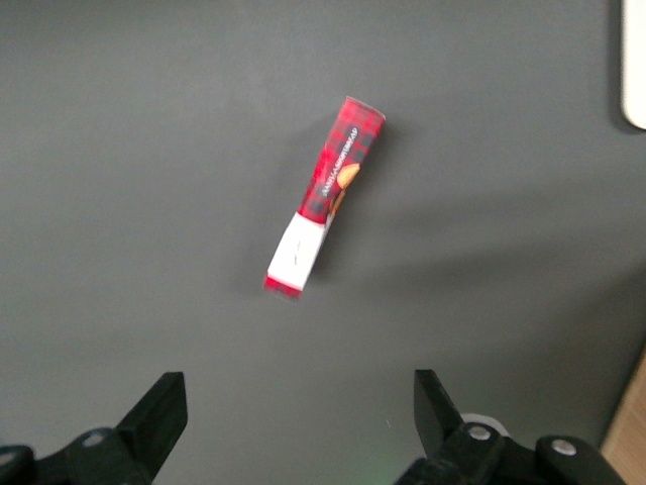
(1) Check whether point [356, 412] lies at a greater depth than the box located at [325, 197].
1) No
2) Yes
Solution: 2)
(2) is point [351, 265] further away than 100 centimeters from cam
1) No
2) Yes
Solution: 1)
